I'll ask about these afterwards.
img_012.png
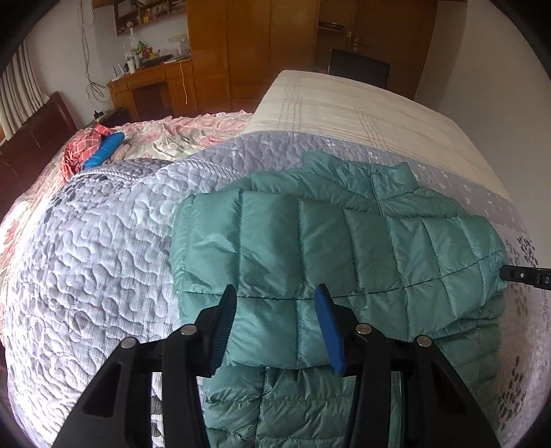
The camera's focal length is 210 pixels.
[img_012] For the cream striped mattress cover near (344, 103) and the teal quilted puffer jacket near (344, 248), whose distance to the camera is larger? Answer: It would be the cream striped mattress cover.
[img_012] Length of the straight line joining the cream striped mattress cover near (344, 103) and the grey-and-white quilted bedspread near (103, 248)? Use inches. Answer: They're about 27.3 in apart.
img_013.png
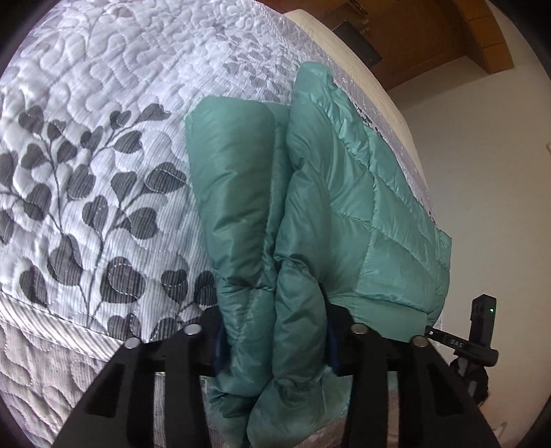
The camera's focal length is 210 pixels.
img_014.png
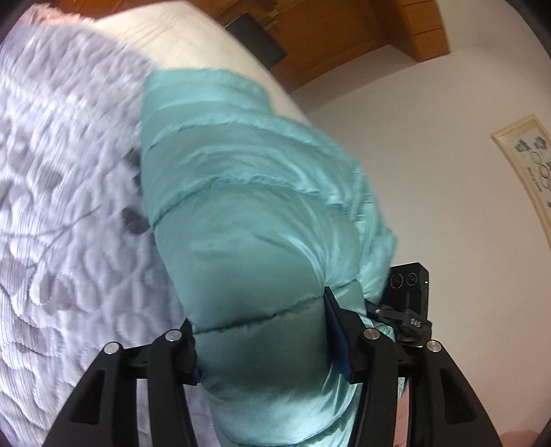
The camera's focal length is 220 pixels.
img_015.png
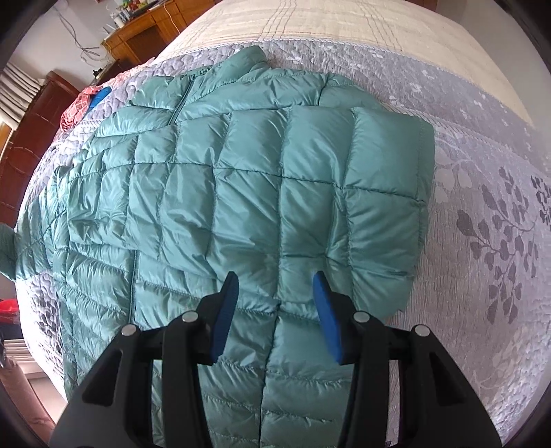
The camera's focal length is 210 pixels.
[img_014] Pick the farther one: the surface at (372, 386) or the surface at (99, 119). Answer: The surface at (99, 119) sits farther back.
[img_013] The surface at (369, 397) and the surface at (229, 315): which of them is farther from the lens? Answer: The surface at (229, 315), by depth.
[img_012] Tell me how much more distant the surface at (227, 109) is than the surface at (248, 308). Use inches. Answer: Approximately 63.5 in.
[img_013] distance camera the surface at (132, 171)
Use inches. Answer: 4.0 in from the camera.
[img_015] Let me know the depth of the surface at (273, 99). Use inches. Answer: 6.7 in from the camera.
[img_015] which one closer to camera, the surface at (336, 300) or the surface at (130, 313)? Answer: The surface at (336, 300) is the nearer one.
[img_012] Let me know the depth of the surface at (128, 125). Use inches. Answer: Depth: 42.6 in.
